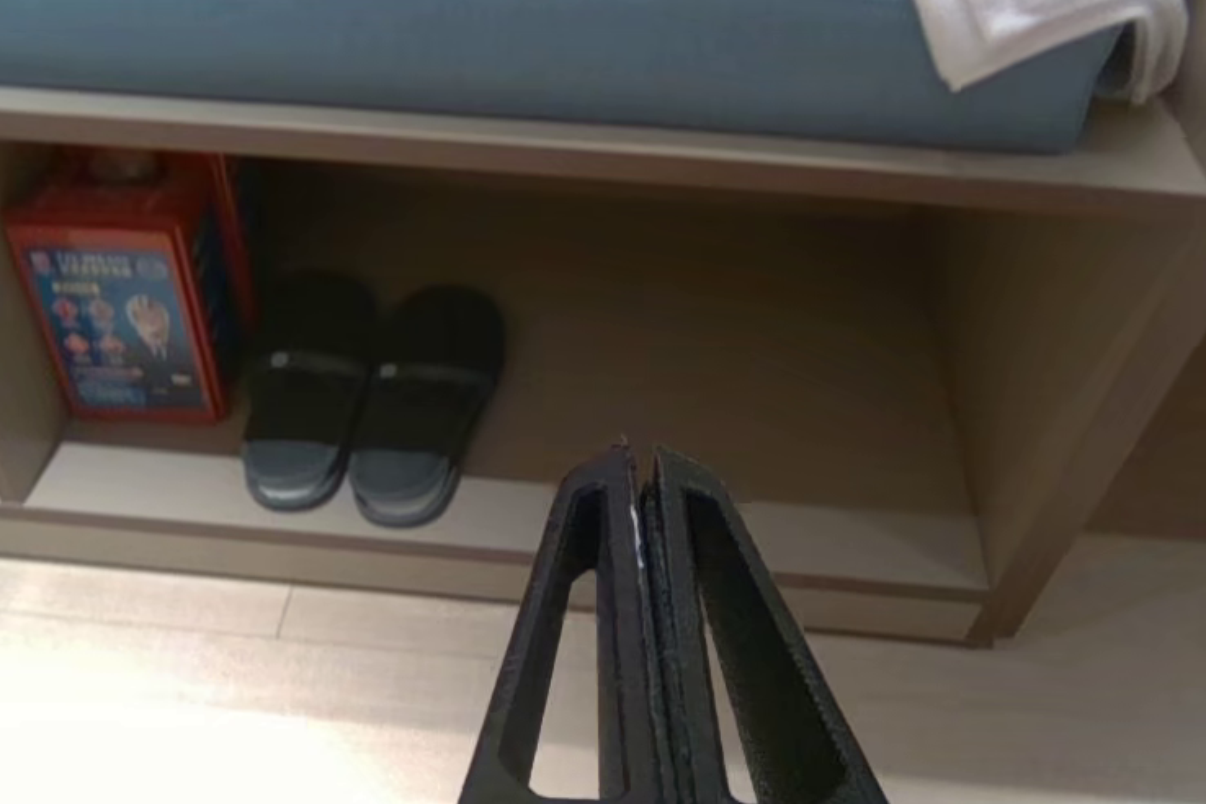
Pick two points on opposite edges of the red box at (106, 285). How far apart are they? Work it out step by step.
True size ≈ 18.6 cm
Edge pixels: (23, 282), (249, 291)
Apparent size = √((249 − 23)² + (291 − 282)²) = 226 px
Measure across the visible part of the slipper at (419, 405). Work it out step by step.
True size ≈ 9.5 cm
Edge pixels: (368, 392), (475, 419)
Apparent size = √((475 − 368)² + (419 − 392)²) = 110 px
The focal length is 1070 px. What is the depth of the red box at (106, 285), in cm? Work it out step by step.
Depth = focal length × true size ÷ apparent size = 1070 × 18.6 ÷ 226 = 88.1 cm
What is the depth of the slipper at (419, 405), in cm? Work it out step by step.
Depth = focal length × true size ÷ apparent size = 1070 × 9.5 ÷ 110 = 92.4 cm
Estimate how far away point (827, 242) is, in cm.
110.0
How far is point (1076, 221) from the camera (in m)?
0.728
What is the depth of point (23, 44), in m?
0.589
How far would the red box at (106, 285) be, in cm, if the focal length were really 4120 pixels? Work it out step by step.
Depth = focal length × true size ÷ apparent size = 4120 × 18.6 ÷ 226 = 339.1 cm
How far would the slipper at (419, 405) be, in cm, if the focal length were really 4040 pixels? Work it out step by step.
Depth = focal length × true size ÷ apparent size = 4040 × 9.5 ÷ 110 = 348.9 cm
